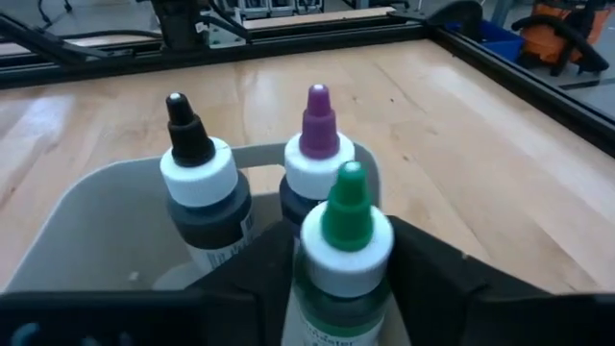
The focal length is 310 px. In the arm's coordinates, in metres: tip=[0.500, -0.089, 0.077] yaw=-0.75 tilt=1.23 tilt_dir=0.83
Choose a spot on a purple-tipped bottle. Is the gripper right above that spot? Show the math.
Purple-tipped bottle: at (315, 158)
Going straight down, the gripper lands at: (336, 334)
Error right in the image ≈ -0.007 m
Error up in the image ≈ 0.019 m
Image right, in the arm's axes = (cos(yaw), sin(yaw)) = (cos(-0.75), sin(-0.75)) = (0.732, -0.682)
Image up, in the arm's axes = (-sin(yaw), cos(yaw)) = (0.682, 0.732)
Move = error right × image right + error up × image up = -0.007 × (0.732, -0.682) + 0.019 × (0.682, 0.732) = (0.008, 0.019) m
Target = tip + move = (0.500, -0.089) + (0.008, 0.019) = (0.508, -0.070) m
Distance to move = √(0.008² + 0.019²) = 0.021 m
Lined up (within 0.02 m)? 0.021 ≥ 0.02, so no
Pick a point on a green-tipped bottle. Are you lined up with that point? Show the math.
Green-tipped bottle: at (343, 251)
Going straight down, the gripper lands at: (336, 334)
Error right in the image ≈ -0.001 m
Error up in the image ≈ -0.020 m, after correcting for the viewing angle (in raw pixels, the point is above the landing spot)
Image right, in the arm's axes = (cos(yaw), sin(yaw)) = (cos(-0.75), sin(-0.75)) = (0.732, -0.682)
Image up, in the arm's axes = (-sin(yaw), cos(yaw)) = (0.682, 0.732)
Move = error right × image right + error up × image up = -0.001 × (0.732, -0.682) + (-0.020) × (0.682, 0.732) = (-0.014, -0.014) m
Target = tip + move = (0.500, -0.089) + (-0.014, -0.014) = (0.486, -0.103) m
Distance to move = √((-0.014)² + (-0.014)²) = 0.01980 m
Lined up (within 0.02 m)? 0.01980 < 0.02, so yes
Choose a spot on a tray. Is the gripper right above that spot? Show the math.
Tray: at (66, 216)
Going straight down, the gripper lands at: (336, 334)
Error right in the image ≈ -0.111 m
Error up in the image ≈ 0.013 m
Image right, in the arm's axes = (cos(yaw), sin(yaw)) = (cos(-0.75), sin(-0.75)) = (0.732, -0.682)
Image up, in the arm's axes = (-sin(yaw), cos(yaw)) = (0.682, 0.732)
Move = error right × image right + error up × image up = -0.111 × (0.732, -0.682) + 0.013 × (0.682, 0.732) = (-0.072, 0.085) m
Target = tip + move = (0.500, -0.089) + (-0.072, 0.085) = (0.428, -0.004) m
Distance to move = √((-0.072)² + 0.085²) = 0.111 m
Lined up (within 0.02 m)? 0.111 ≥ 0.02, so no
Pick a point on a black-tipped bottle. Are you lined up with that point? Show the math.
Black-tipped bottle: at (200, 192)
Going straight down, the gripper lands at: (336, 334)
Error right in the image ≈ -0.051 m
Error up in the image ≈ 0.012 m
Image right, in the arm's axes = (cos(yaw), sin(yaw)) = (cos(-0.75), sin(-0.75)) = (0.732, -0.682)
Image up, in the arm's axes = (-sin(yaw), cos(yaw)) = (0.682, 0.732)
Move = error right × image right + error up × image up = -0.051 × (0.732, -0.682) + 0.012 × (0.682, 0.732) = (-0.029, 0.044) m
Target = tip + move = (0.500, -0.089) + (-0.029, 0.044) = (0.471, -0.045) m
Distance to move = √((-0.029)² + 0.044²) = 0.053 m
Lined up (within 0.02 m)? 0.053 ≥ 0.02, so no
